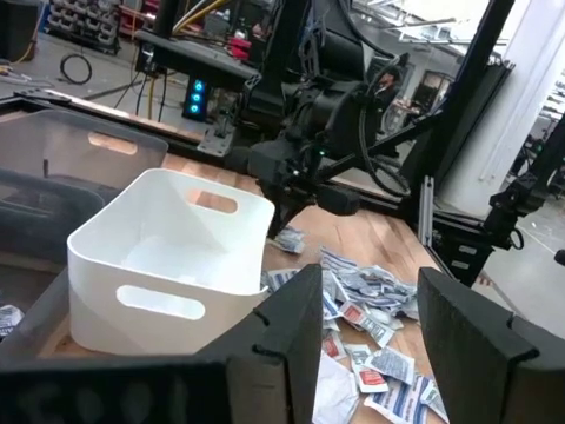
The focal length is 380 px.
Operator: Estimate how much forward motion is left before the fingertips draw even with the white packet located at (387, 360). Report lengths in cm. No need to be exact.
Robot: 21
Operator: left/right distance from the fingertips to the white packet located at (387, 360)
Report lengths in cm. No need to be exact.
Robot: 4 to the right
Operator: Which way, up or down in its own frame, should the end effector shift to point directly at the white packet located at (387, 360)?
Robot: down
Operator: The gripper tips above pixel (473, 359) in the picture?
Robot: yes
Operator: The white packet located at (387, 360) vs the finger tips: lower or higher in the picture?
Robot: lower
